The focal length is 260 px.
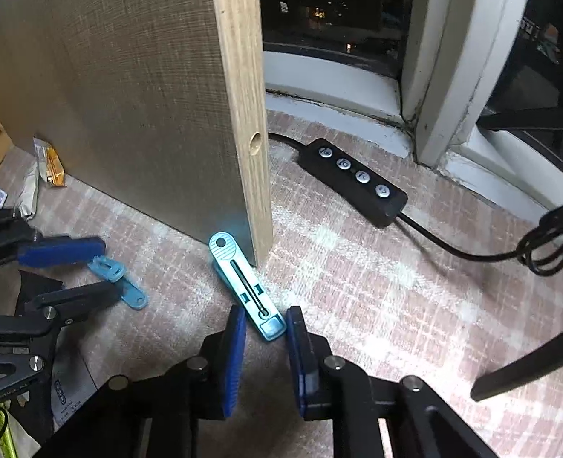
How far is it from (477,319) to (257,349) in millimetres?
110

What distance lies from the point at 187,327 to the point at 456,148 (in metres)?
0.192

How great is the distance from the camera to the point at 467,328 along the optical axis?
0.322 ft

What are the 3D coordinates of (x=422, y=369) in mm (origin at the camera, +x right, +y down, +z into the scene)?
(66, 62, 94)

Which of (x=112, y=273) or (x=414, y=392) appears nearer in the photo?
(x=414, y=392)

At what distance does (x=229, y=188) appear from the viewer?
0.089 meters

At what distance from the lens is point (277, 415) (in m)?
0.094

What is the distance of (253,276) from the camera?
10.4cm

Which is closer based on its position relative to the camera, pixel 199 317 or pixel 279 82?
pixel 199 317

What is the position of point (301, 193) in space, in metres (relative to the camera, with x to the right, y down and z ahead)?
(0.011, -0.019, 0.136)

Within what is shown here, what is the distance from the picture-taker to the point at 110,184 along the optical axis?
0.139 meters

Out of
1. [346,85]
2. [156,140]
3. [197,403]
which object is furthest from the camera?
[346,85]

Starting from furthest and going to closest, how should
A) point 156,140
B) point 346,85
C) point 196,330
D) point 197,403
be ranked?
point 346,85 → point 196,330 → point 156,140 → point 197,403

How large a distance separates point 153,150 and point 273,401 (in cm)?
11.7

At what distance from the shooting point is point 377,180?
4.96 inches

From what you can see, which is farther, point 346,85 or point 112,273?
point 346,85

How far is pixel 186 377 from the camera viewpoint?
0.067m

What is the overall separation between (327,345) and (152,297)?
0.294 ft

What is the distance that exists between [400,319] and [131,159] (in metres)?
0.144

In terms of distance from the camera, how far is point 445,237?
4.65 inches

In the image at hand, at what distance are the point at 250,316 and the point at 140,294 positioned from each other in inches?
2.46

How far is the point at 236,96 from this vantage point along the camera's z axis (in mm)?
62

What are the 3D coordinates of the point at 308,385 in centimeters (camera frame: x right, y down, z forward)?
(0.9, 4.7, 6.9)
